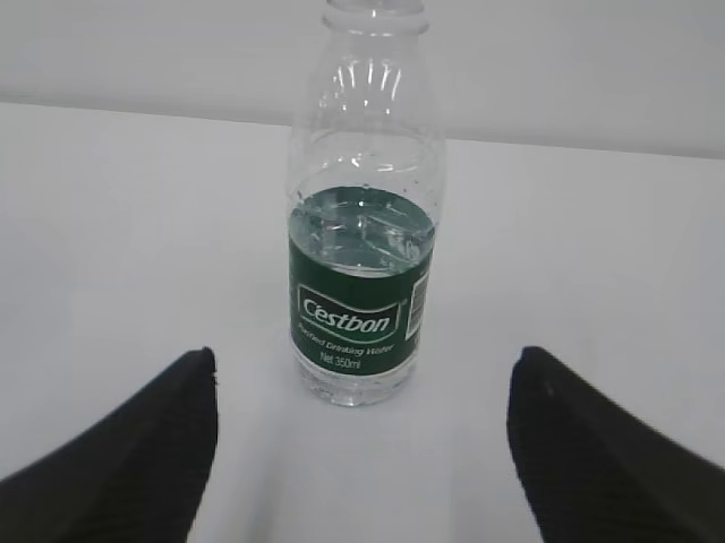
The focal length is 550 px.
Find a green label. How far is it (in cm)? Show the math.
Pixel: (356, 325)
Edges: (291, 305), (422, 317)
Apparent size = sqrt((422 - 291)^2 + (317 - 305)^2) = 132 px
Actual size: about 5.4 cm
Depth = focal length * actual size / apparent size = 550 * 5.4 / 132 = 22.5 cm
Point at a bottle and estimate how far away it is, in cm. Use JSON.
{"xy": [346, 220], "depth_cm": 19.1}
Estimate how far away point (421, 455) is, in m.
0.227
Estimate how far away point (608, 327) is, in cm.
29.1
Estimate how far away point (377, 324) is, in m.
0.210
